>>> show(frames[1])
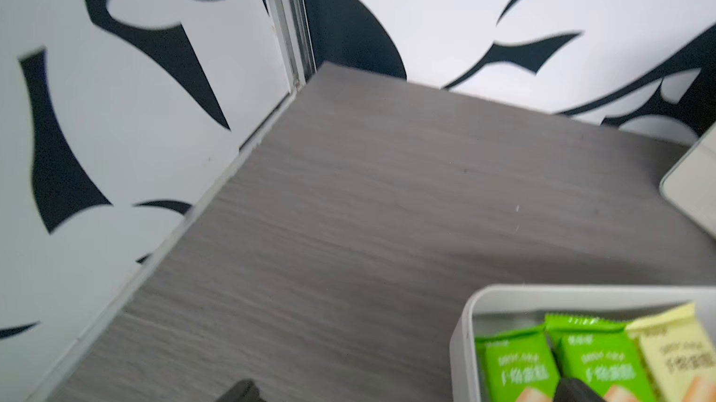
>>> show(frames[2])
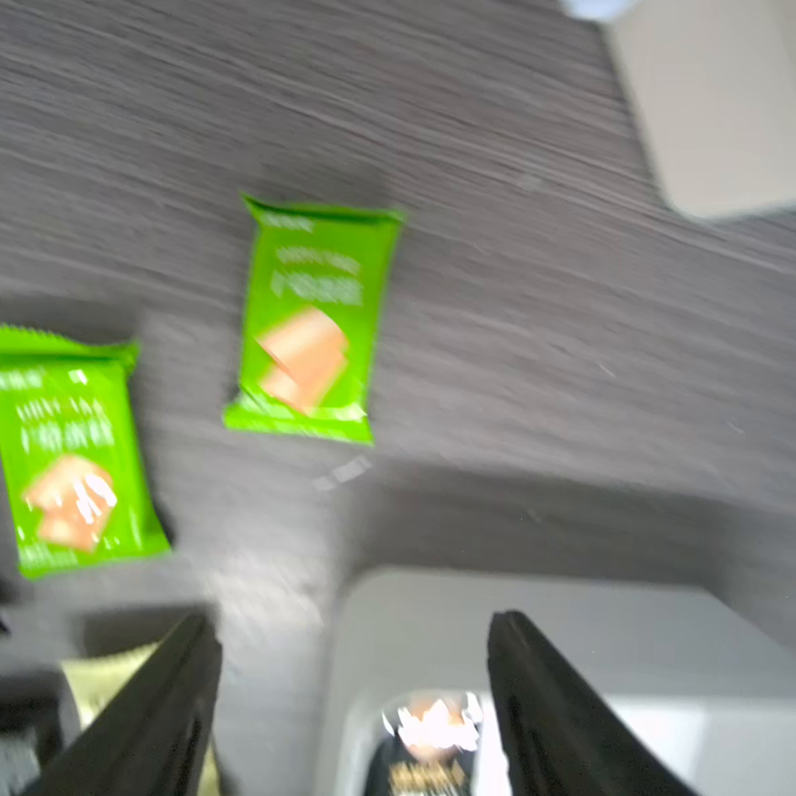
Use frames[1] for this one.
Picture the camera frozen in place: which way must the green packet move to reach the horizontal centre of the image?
left
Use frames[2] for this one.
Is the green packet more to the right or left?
left
